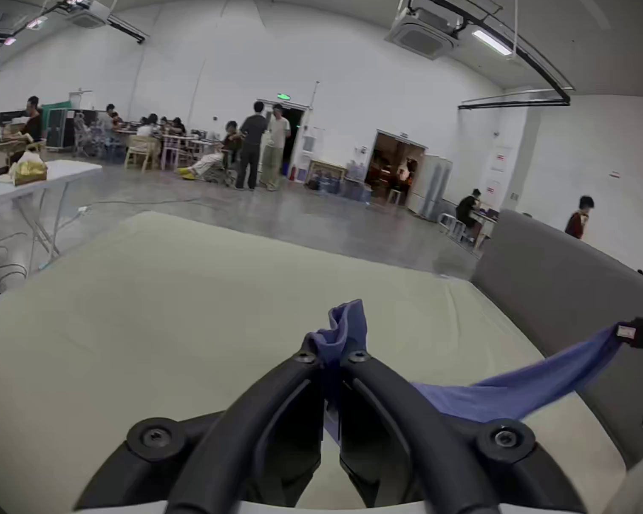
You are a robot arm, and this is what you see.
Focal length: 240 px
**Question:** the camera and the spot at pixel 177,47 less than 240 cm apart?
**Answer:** no

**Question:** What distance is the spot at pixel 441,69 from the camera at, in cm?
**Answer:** Close to 525.6 cm.

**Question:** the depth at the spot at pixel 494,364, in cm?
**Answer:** It's about 65.7 cm away.

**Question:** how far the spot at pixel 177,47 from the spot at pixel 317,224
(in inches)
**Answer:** approx 287.0 in

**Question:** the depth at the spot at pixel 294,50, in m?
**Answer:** Around 5.032 m.

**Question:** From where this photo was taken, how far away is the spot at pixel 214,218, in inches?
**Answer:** Estimated at 102.7 in.

